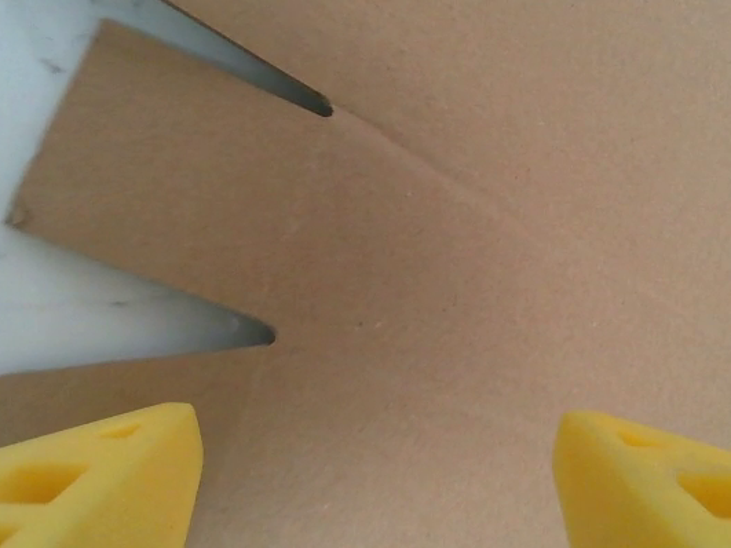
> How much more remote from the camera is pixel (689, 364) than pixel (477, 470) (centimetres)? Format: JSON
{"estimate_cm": 4.6}
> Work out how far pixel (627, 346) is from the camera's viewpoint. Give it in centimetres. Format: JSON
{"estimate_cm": 17.9}
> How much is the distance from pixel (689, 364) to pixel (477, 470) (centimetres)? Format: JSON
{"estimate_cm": 10.2}
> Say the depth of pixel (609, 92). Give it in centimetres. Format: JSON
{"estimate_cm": 17.5}
